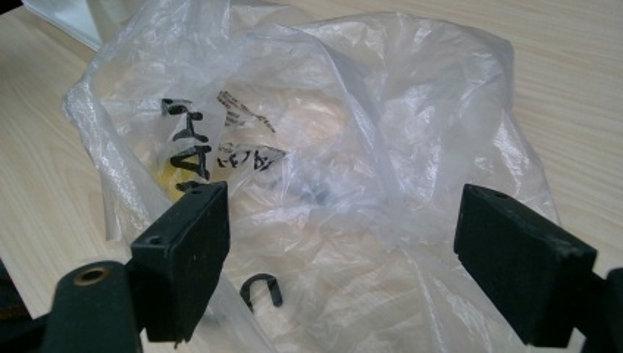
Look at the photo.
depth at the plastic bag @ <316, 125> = 0.255 m
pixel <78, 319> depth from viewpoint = 0.050 m
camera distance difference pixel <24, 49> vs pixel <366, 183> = 0.190 m
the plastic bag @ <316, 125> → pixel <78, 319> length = 0.218 m
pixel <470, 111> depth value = 0.189 m
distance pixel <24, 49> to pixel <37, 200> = 0.278 m
